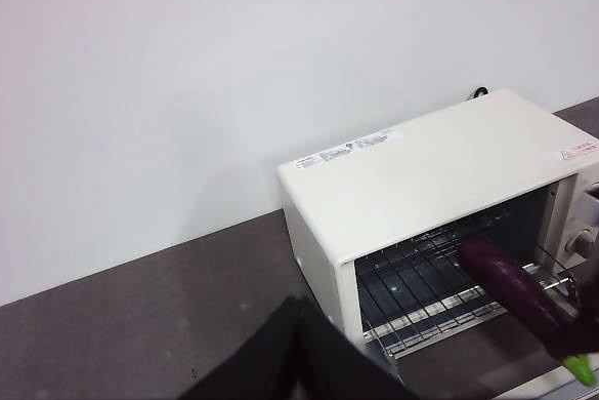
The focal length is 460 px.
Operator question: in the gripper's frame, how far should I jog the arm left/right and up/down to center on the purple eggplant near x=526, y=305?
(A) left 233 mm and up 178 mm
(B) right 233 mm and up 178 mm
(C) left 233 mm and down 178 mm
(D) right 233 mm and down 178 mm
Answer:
(D) right 233 mm and down 178 mm
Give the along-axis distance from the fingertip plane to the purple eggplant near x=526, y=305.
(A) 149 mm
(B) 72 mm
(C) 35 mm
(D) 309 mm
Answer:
(D) 309 mm
